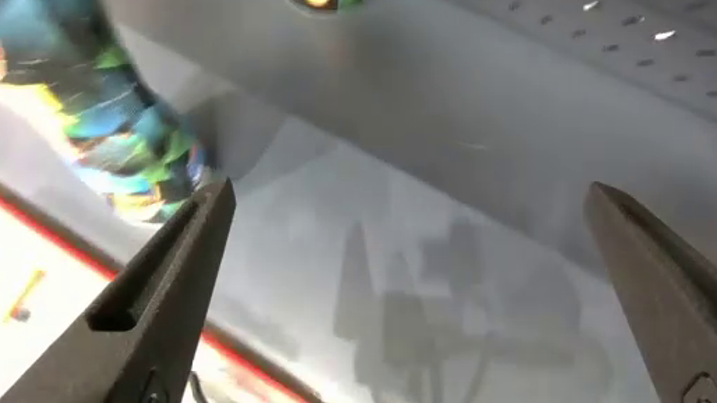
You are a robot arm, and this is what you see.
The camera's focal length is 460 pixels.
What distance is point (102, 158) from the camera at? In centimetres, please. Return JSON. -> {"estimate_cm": 21.5}
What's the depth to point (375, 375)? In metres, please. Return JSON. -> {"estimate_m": 0.264}
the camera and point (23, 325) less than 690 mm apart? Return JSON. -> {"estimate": true}
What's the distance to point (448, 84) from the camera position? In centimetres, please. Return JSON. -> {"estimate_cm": 34.9}
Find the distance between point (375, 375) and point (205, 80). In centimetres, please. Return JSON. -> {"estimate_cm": 24.4}
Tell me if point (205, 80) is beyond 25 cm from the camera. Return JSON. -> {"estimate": true}
